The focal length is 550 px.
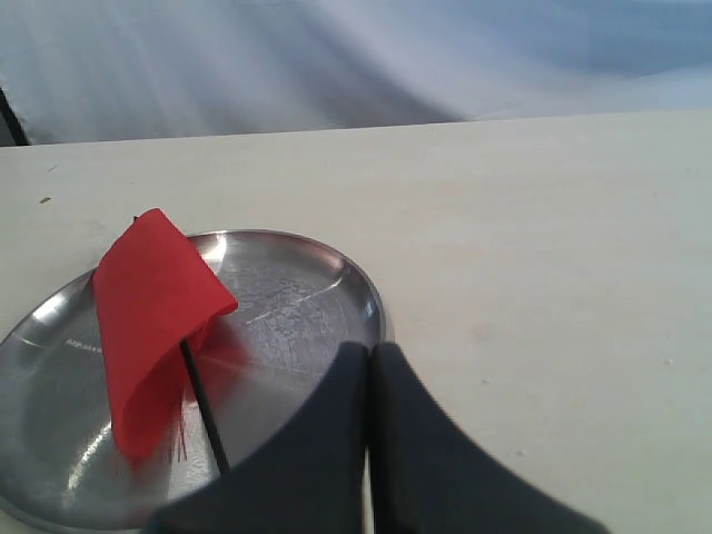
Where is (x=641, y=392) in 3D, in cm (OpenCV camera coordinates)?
(17.1, 8.8, 33.0)

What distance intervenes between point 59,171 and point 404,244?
0.449 metres

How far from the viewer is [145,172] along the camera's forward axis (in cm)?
64.2

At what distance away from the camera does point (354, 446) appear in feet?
0.251

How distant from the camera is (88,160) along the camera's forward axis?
0.687m

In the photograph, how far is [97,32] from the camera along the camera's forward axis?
103.7cm

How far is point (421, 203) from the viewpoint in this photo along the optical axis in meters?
0.533

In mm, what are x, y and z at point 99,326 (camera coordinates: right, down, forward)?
(-182, 58, 395)

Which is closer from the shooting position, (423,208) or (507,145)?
(423,208)

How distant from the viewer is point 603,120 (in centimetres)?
64.9

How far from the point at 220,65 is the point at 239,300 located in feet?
2.258

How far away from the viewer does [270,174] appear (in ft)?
2.016

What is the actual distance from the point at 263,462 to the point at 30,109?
1360 millimetres

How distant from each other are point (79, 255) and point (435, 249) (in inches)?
12.66

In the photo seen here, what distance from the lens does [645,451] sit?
0.298m

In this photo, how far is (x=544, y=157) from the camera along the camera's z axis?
1.934 ft

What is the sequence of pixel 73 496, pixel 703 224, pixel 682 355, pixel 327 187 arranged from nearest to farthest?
pixel 73 496, pixel 682 355, pixel 703 224, pixel 327 187

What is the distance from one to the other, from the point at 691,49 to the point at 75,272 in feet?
3.085

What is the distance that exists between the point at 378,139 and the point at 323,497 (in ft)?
2.054

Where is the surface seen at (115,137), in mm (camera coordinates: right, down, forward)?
(-506, -228, 1168)

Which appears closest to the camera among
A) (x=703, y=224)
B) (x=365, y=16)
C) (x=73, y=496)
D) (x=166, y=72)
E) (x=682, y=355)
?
(x=73, y=496)

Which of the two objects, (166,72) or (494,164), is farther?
(166,72)

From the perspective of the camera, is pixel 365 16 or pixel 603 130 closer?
pixel 603 130
